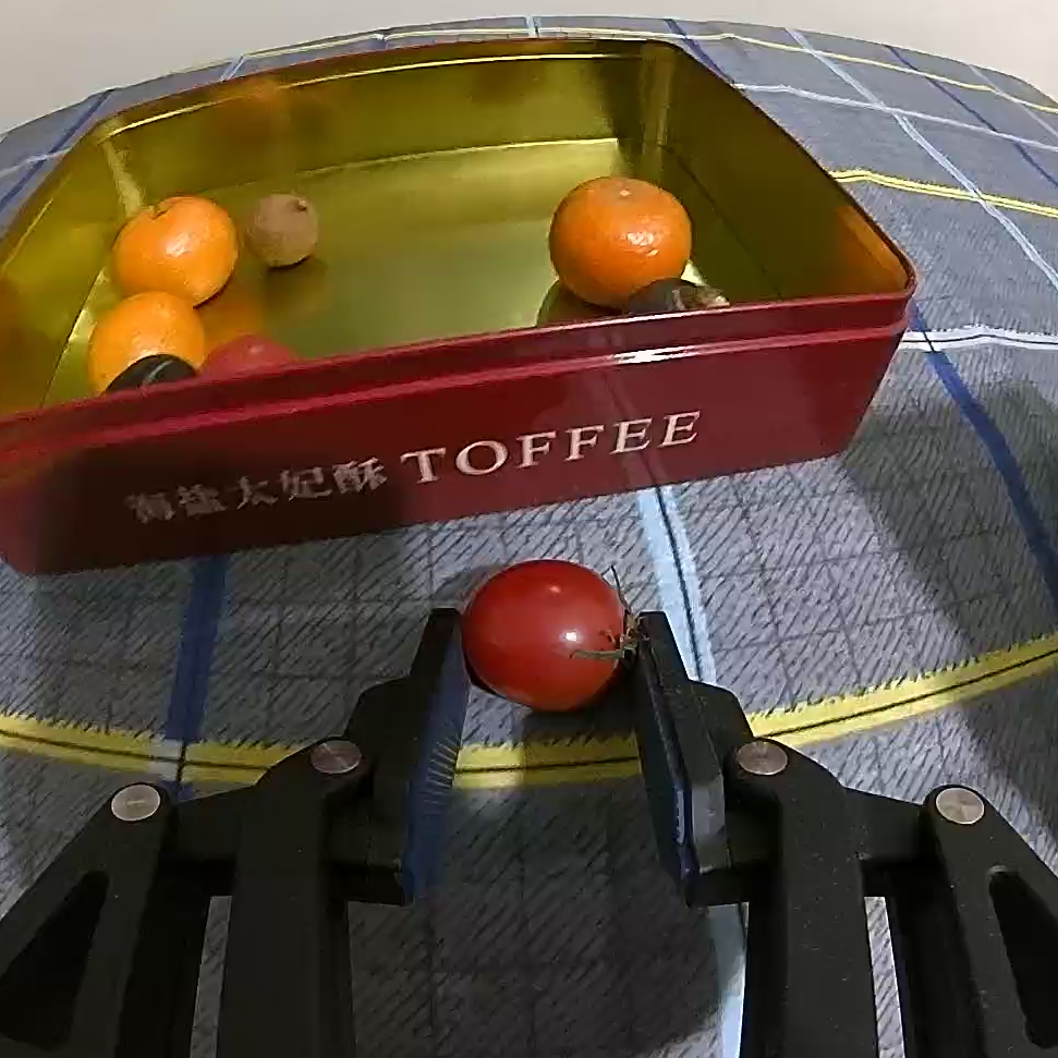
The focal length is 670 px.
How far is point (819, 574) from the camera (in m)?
0.142
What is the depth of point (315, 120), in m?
0.231
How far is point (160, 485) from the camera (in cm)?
12.0
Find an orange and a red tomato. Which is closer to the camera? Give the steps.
Orange: pixel (617, 236), depth: about 17.4 cm
Red tomato: pixel (544, 624), depth: about 10.9 cm
Depths: 10.9 < 17.4
Answer: red tomato
